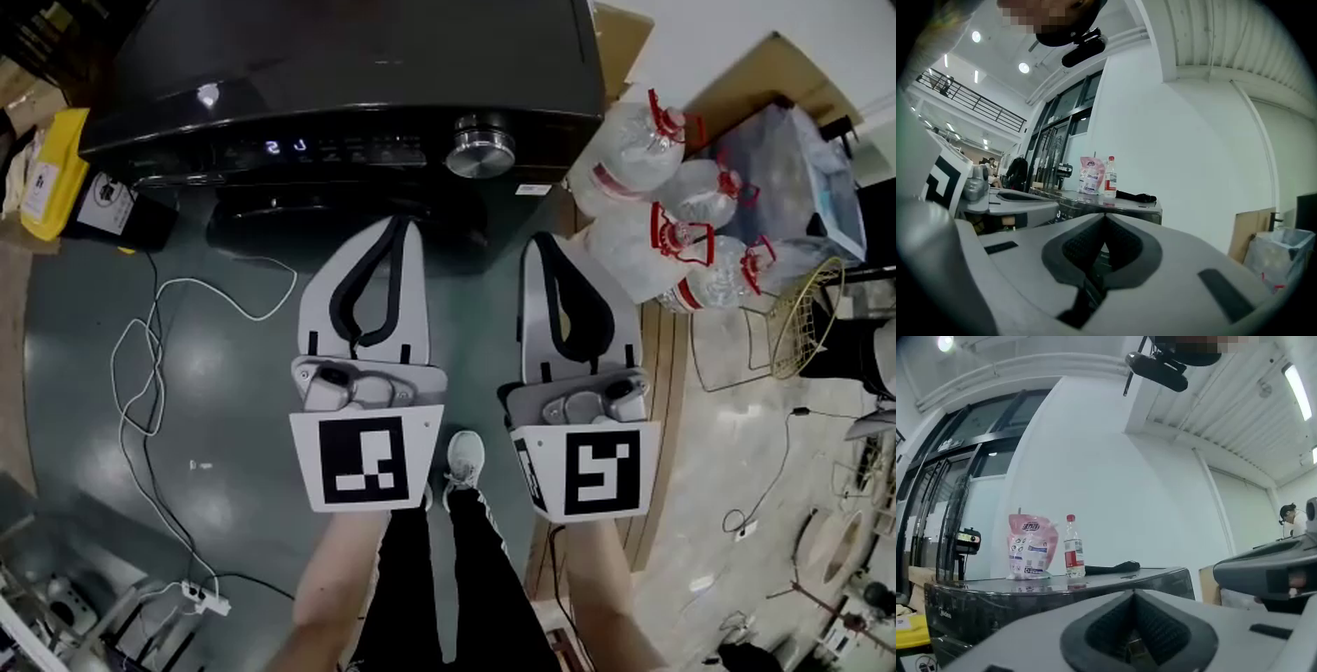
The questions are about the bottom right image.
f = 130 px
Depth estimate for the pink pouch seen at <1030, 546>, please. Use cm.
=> 43.6 cm, roughly.
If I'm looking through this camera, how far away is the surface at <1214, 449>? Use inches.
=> 66.0 in.
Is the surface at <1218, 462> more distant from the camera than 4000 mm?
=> no
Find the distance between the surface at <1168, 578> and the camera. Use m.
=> Somewhere near 0.191 m.
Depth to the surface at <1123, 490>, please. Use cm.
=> About 111.9 cm from the camera.
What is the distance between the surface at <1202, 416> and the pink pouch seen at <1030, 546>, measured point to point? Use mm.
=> It's about 2344 mm.
